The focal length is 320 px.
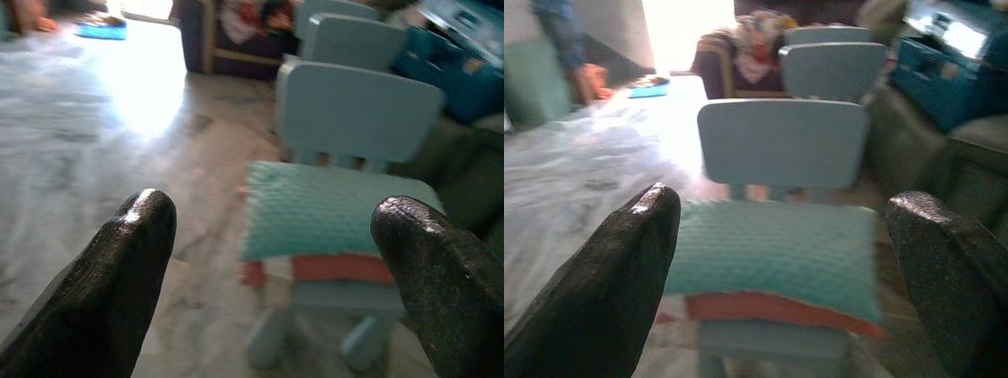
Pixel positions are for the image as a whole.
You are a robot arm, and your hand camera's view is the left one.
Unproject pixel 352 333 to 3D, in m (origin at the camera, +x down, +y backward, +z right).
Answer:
(0.389, -0.833, 0.260)

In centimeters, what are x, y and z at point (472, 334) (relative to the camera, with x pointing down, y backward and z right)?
(3.0, -6.3, 4.4)

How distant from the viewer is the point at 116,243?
69 millimetres

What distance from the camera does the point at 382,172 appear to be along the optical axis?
0.794m

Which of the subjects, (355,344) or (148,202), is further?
(355,344)

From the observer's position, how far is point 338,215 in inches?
23.36

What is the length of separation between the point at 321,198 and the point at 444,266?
55.5 centimetres

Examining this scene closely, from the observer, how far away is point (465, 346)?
6.5 centimetres

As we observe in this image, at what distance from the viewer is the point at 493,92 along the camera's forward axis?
0.919 metres

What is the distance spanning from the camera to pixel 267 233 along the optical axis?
1.909 feet

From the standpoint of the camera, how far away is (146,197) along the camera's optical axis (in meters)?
0.093

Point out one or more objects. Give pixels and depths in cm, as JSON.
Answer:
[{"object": "pillow", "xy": [327, 210], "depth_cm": 59.9}]

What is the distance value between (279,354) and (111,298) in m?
0.850

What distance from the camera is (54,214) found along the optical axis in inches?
40.83

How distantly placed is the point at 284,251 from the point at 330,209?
0.394ft

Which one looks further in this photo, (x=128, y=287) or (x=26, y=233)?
(x=26, y=233)

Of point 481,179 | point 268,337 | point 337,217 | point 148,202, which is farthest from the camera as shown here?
point 481,179

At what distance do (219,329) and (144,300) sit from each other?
0.859 meters
